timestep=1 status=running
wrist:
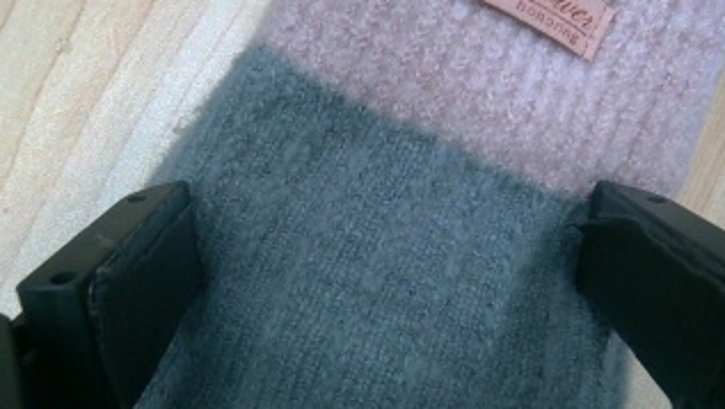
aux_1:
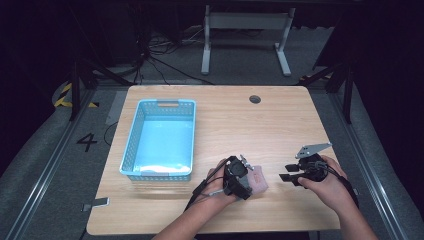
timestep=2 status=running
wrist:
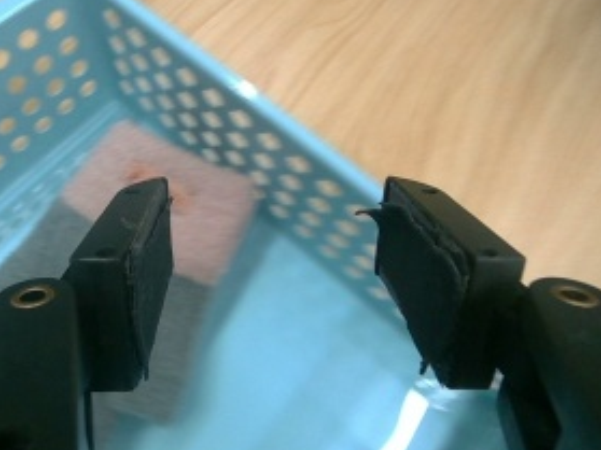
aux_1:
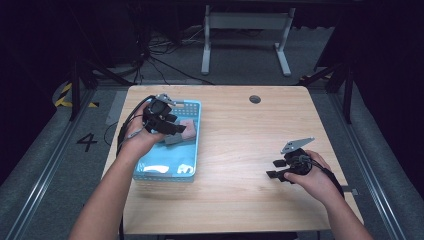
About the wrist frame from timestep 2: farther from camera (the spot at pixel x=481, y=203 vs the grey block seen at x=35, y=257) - The spot at pixel x=481, y=203.
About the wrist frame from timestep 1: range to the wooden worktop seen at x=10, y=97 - 0.115 meters.
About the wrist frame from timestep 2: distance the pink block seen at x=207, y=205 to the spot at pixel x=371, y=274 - 0.083 meters.
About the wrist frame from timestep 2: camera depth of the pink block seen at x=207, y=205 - 0.214 meters.
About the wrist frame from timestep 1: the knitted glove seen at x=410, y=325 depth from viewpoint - 0.083 meters.
